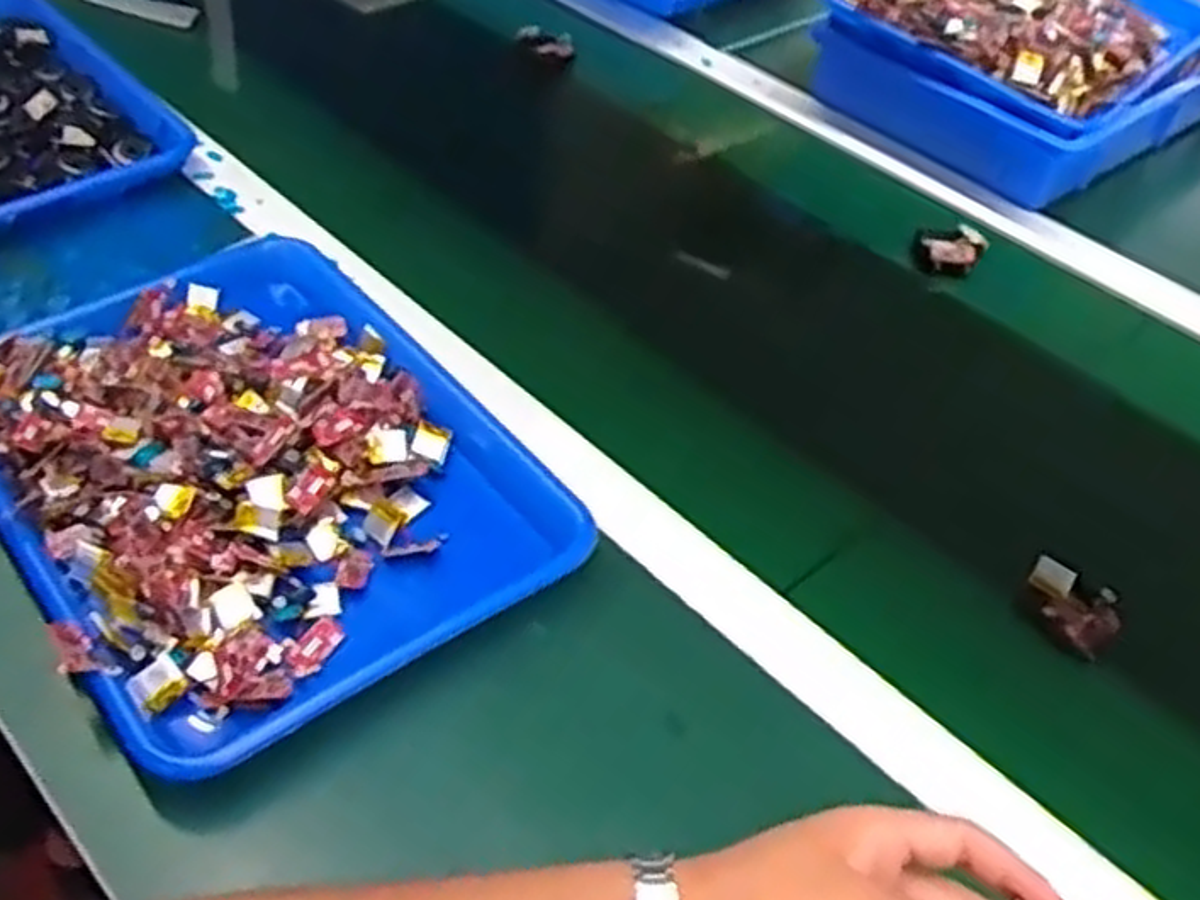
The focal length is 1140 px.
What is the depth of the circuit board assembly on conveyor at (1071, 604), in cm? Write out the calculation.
Opposite edges: (1026, 581), (1120, 630)
Real size ≈ 5.5 cm
Size in the image = √((1120 − 1026)² + (630 − 581)²) = 106 px
Distance from the camera = focal length × real size ÷ size in the image = 1140 × 5.5 ÷ 106 = 59.2 cm
